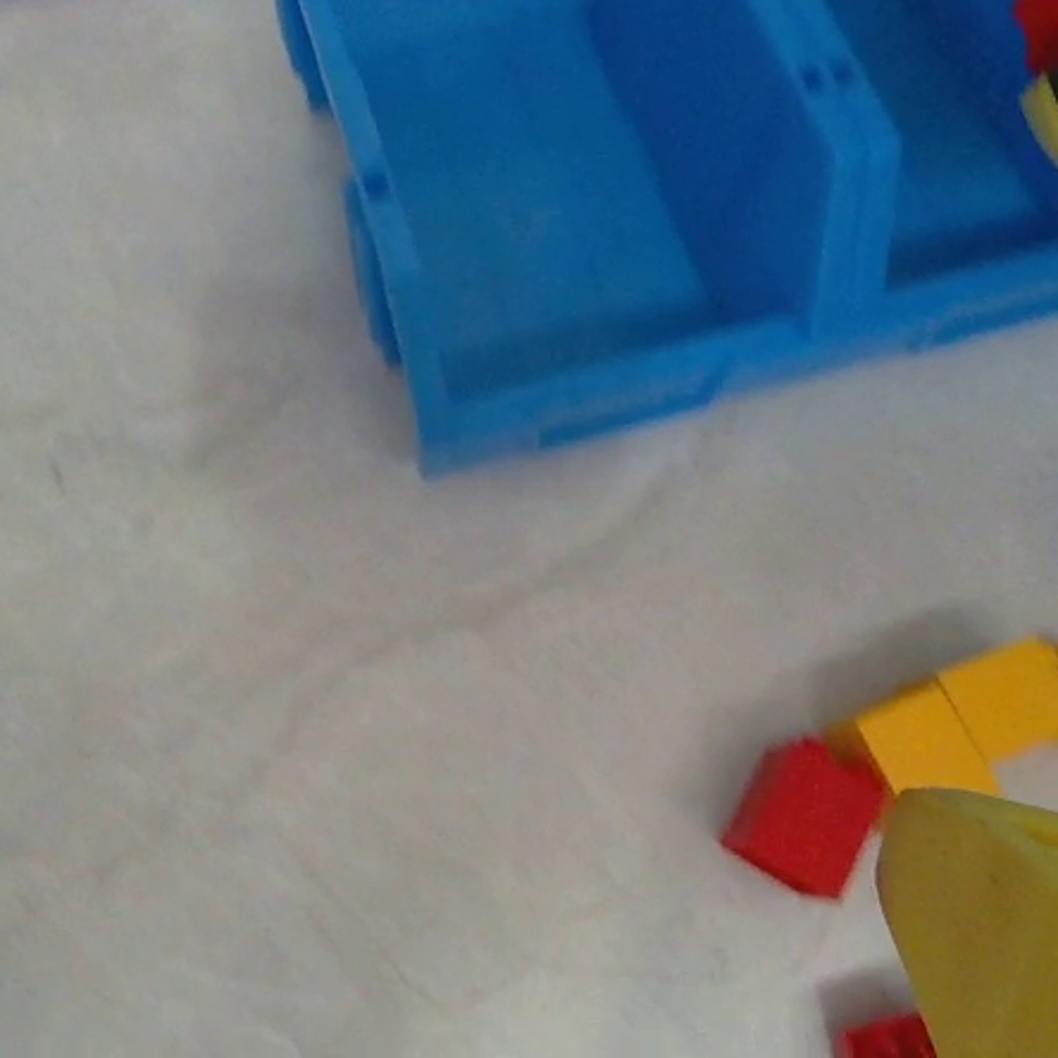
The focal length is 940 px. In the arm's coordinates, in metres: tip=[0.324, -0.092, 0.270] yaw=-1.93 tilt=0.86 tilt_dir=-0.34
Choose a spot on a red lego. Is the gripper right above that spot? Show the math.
Red lego: at (808, 808)
Spot straight below the gripper: (418, 877)
Offset right in the picture ≈ 0.125 m
Offset up in the picture ≈ 0.019 m
Picture right, in the arm's axes = (cos(yaw), sin(yaw)) = (cos(-1.93), sin(-1.93)) = (-0.352, -0.936)
Picture up, in the arm's axes = (-sin(yaw), cos(yaw)) = (0.936, -0.352)
Move = offset right * picture right + offset up * picture up = 0.125 * (-0.352, -0.936) + 0.019 * (0.936, -0.352) = (-0.026, -0.124) m
Goal = tip + move = (0.324, -0.092) + (-0.026, -0.124) = (0.298, -0.216) m
Distance to move = sqrt((-0.026)^2 + (-0.124)^2) = 0.127 m
Lined up (within 0.02 m)? 0.127 >= 0.02, so no
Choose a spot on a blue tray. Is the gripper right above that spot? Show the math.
Blue tray: at (682, 163)
Spot straight below the gripper: (418, 877)
Offset right in the picture ≈ 0.110 m
Offset up in the picture ≈ 0.267 m
Picture right, in the arm's axes = (cos(yaw), sin(yaw)) = (cos(-1.93), sin(-1.93)) = (-0.352, -0.936)
Picture up, in the arm's axes = (-sin(yaw), cos(yaw)) = (0.936, -0.352)
Move = offset right * picture right + offset up * picture up = 0.110 * (-0.352, -0.936) + 0.267 * (0.936, -0.352) = (0.211, -0.197) m
Goal = tip + move = (0.324, -0.092) + (0.211, -0.197) = (0.535, -0.289) m
Distance to move = sqrt(0.211^2 + (-0.197)^2) = 0.289 m
Lined up (within 0.02 m)? 0.289 >= 0.02, so no
